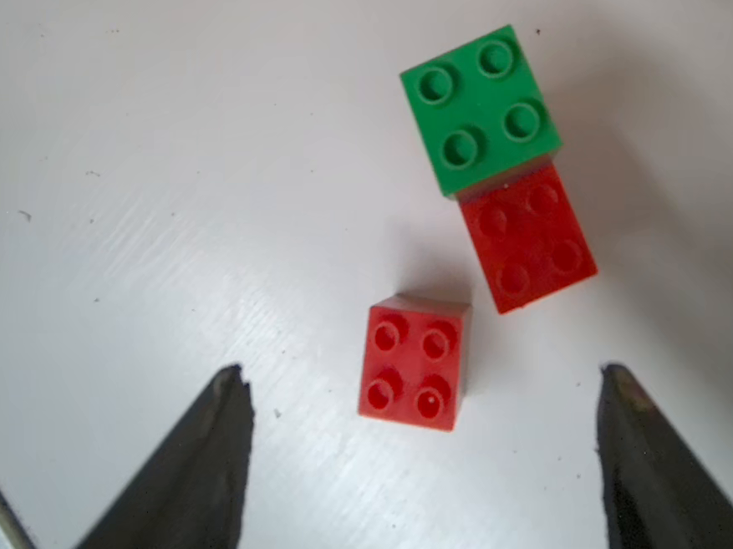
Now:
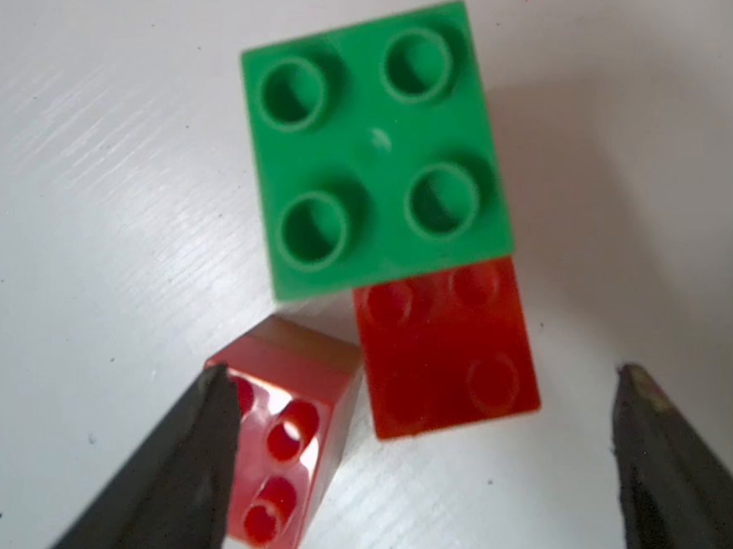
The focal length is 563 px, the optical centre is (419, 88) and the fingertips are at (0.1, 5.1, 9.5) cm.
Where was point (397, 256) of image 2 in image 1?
[503, 156]
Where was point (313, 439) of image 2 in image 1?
[452, 347]
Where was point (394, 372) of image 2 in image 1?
[502, 264]
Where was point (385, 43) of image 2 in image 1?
[477, 51]
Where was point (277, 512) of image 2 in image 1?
[439, 395]
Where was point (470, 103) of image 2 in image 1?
[525, 74]
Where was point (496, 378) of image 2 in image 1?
[566, 253]
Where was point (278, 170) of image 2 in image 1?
[433, 125]
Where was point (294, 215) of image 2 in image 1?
[447, 143]
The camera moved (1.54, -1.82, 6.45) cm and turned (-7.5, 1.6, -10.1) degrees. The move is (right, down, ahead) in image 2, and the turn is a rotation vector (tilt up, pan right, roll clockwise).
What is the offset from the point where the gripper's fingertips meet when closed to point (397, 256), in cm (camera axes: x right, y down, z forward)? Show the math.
Same point in image 1: (503, 156)
Lens distortion: small
Corrected for the turn = (503, 156) rotated by (7.5, -1.6, 10.1) degrees = (480, 94)
Disparity in y = 94 - 256 = -162 px
Pixels from centre = 94 - 88 = 6 px
Depth = (focal length · move down - pixels from centre · move ahead) / disparity = (563 · (-1.82) - 6 · 6.45) / (-162) = (-1024.66 - 38.7) / (-162) = -1063.36 / (-162) = 6.6 cm
Right of the camera ≈ -0.2 cm
Down from the camera ≈ 1.8 cm
From the fingertips = (right, down, depth) - fingertips = (-0.2, 1.8, 6.6) - (0.1, 5.1, 9.5) = (-0.3, -3.3, -2.9) cm
Between the fingers? no
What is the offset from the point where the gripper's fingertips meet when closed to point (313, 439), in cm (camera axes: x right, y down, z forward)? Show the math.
Same point in image 1: (452, 347)
Lens distortion: small
Corrected for the turn = (452, 347) rotated by (7.5, -1.6, 10.1) degrees = (398, 263)
Disparity in y = 263 - 439 = -176 px
Pixels from centre = 263 - 88 = 175 px
Depth = (focal length · move down - pixels from centre · move ahead) / disparity = (563 · (-1.82) - 175 · 6.45) / (-176) = (-1024.66 - 1128.75) / (-176) = -2153.41 / (-176) = 12.2 cm
Right of the camera ≈ -2.3 cm
Down from the camera ≈ 7.1 cm
From the fingertips = (right, down, depth) - fingertips = (-2.3, 7.1, 12.2) - (0.1, 5.1, 9.5) = (-2.4, 2.0, 2.7) cm
Between the fingers? no
